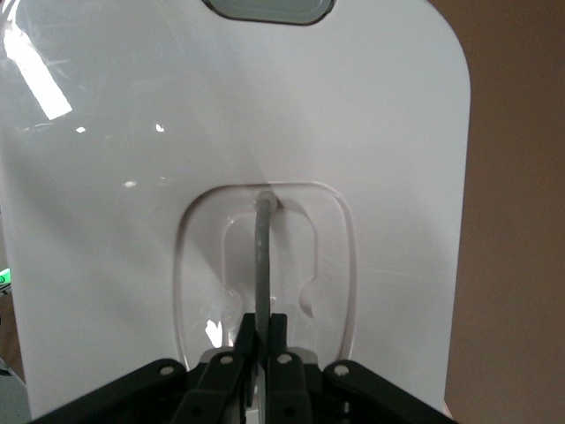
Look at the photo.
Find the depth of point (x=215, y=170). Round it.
7 in from the camera.
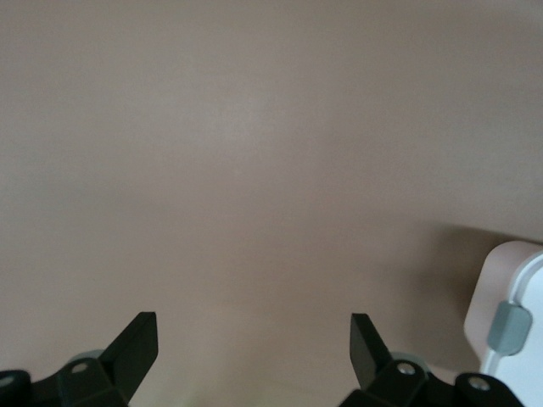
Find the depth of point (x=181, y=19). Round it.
23 in from the camera.
